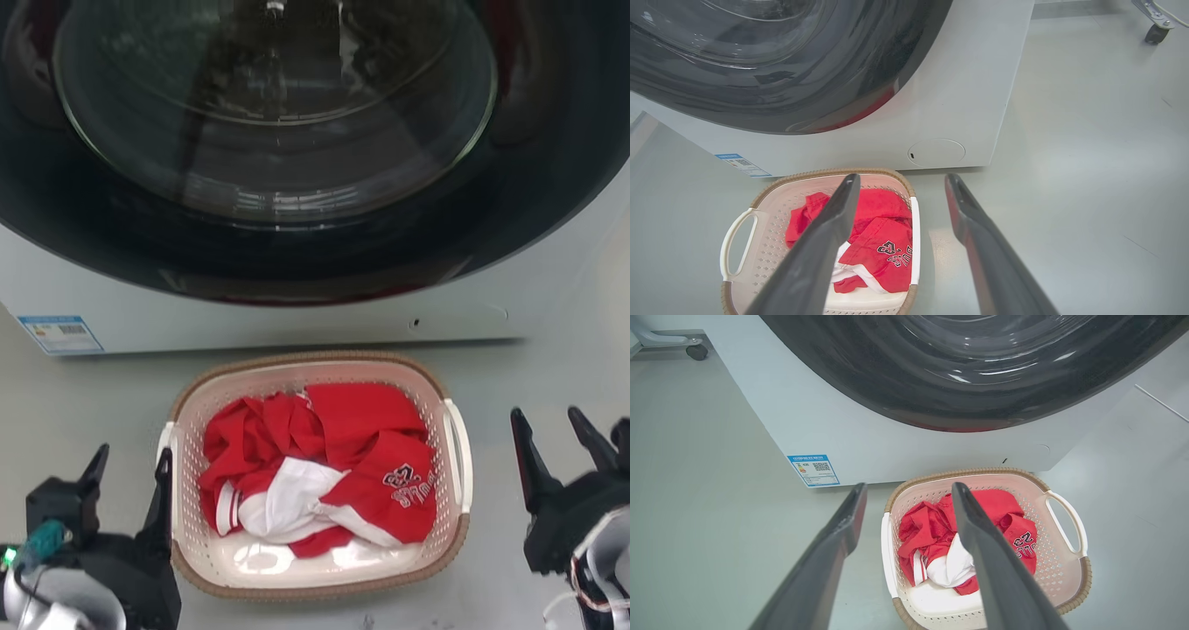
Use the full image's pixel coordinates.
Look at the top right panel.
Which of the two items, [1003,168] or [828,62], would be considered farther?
[1003,168]

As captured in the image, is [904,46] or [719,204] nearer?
[904,46]

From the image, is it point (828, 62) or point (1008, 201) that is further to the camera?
point (1008, 201)

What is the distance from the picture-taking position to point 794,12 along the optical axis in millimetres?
231

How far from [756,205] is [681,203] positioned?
495 millimetres

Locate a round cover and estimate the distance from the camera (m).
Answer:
(937, 152), 0.433 m

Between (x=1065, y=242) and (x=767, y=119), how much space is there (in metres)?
0.547

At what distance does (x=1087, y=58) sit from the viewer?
24.86 inches

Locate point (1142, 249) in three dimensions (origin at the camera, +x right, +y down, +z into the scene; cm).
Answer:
(41.6, 13.5, 36.2)

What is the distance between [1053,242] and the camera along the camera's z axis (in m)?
0.397

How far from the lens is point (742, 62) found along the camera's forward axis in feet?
0.861

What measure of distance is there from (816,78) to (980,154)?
325mm

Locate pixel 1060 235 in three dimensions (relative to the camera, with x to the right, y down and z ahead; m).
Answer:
(0.286, 0.117, 0.401)

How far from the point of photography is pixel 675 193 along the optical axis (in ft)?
2.125

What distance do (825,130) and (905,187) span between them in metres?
0.162

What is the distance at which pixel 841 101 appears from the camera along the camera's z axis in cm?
28.6

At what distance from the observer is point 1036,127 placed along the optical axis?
21.11 inches

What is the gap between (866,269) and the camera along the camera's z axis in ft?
1.154
